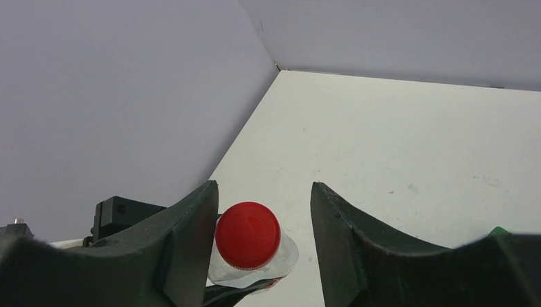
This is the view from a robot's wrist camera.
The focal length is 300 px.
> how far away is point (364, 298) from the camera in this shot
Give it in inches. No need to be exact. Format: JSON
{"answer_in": 3}
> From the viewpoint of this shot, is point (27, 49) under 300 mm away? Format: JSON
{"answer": false}
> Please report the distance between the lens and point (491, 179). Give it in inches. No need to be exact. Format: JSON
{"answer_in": 20}
